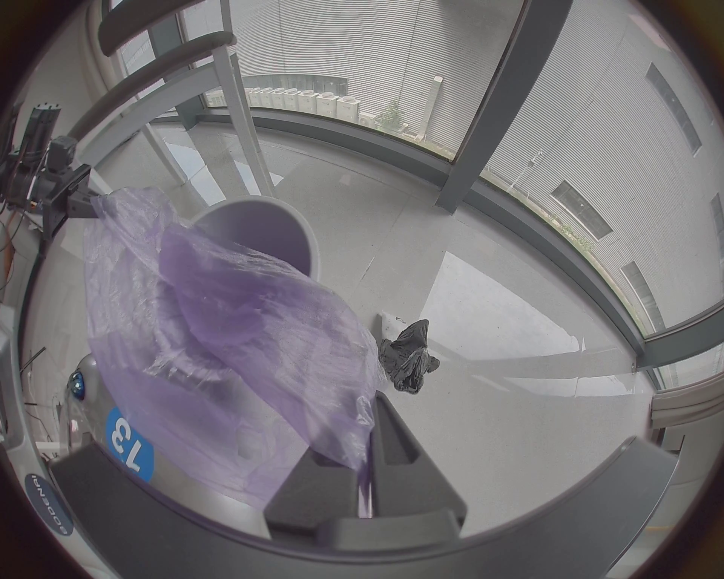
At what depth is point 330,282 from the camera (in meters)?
0.44

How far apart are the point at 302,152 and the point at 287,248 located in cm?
56.9

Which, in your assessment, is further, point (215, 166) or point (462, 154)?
point (215, 166)

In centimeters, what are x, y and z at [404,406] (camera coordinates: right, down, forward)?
(8.8, 24.4, 36.6)

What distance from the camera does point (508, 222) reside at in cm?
51.4

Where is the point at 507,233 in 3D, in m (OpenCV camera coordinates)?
(0.465, -0.182, 0.524)

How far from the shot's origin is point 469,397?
1.229ft

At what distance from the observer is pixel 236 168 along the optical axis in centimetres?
54.9

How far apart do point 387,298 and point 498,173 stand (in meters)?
0.53

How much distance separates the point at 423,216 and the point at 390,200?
10.4 cm

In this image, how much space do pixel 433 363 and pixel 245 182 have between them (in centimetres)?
73.3

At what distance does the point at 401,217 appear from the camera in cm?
51.2

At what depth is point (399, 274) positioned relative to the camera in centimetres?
45.7

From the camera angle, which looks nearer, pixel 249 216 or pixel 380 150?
pixel 249 216

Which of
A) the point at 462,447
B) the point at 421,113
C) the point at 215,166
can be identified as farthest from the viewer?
the point at 215,166

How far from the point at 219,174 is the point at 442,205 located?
76.8cm

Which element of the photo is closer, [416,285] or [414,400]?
[414,400]

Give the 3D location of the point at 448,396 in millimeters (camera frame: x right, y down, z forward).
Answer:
(188, 233, 375)

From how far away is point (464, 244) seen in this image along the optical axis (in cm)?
49.7

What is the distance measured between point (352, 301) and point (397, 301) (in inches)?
4.02

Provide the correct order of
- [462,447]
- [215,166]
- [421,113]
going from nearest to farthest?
1. [462,447]
2. [421,113]
3. [215,166]

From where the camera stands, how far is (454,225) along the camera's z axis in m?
0.52

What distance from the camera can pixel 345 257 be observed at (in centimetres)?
46.4
